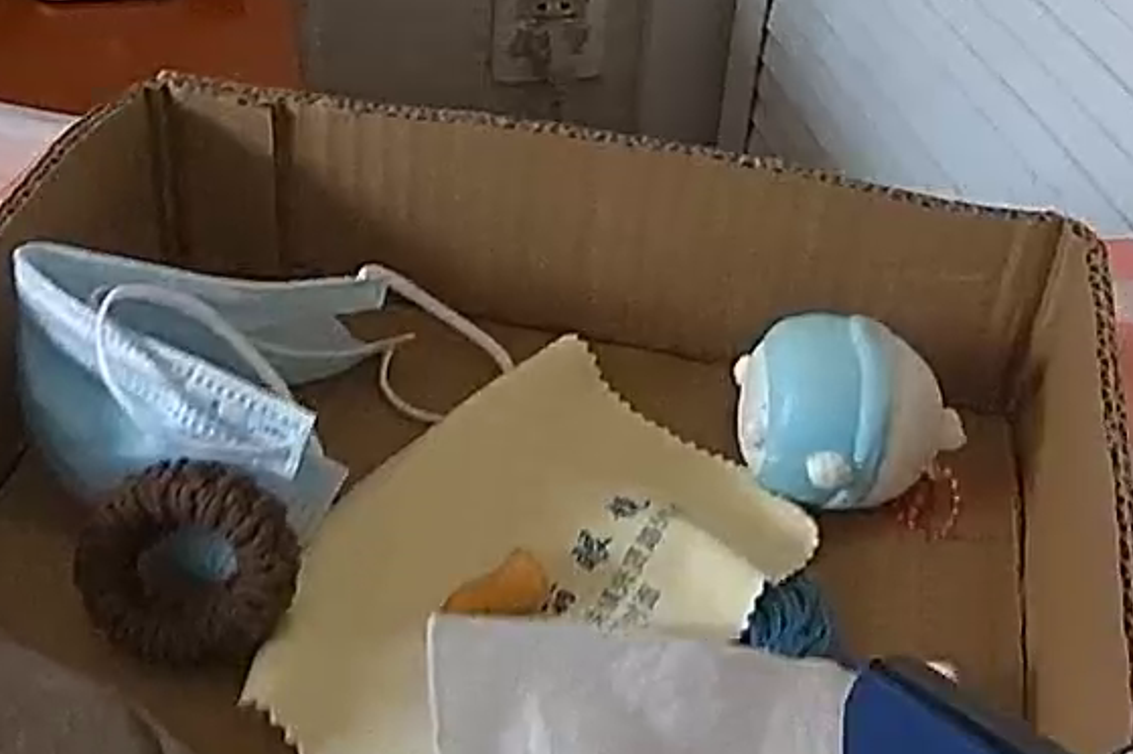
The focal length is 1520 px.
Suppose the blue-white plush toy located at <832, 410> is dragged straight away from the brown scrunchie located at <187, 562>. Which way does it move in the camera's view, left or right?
Right.

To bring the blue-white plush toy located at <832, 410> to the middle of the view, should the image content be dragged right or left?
Left.

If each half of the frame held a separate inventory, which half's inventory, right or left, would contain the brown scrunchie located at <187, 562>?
Left.

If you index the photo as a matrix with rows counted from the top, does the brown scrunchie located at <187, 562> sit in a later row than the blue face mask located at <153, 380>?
Yes.

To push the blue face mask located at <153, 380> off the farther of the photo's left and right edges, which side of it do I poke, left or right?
Left.

